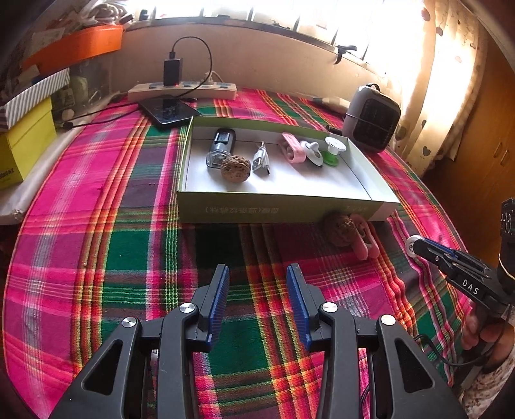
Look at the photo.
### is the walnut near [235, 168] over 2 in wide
No

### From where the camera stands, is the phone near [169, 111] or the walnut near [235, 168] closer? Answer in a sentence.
Weighing the phone near [169, 111] against the walnut near [235, 168] for camera distance, the nearer is the walnut.

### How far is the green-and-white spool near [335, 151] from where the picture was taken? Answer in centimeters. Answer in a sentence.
Along the camera's viewing axis, the green-and-white spool near [335, 151] is 26.0 cm out.

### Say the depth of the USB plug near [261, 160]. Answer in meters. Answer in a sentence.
The USB plug near [261, 160] is at a depth of 0.219 m.

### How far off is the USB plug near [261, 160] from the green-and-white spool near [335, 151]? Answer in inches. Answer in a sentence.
The distance of the green-and-white spool near [335, 151] from the USB plug near [261, 160] is about 4.7 in.

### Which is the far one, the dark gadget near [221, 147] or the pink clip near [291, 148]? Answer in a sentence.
Depth comparison of the dark gadget near [221, 147] and the pink clip near [291, 148]: the farther is the pink clip.

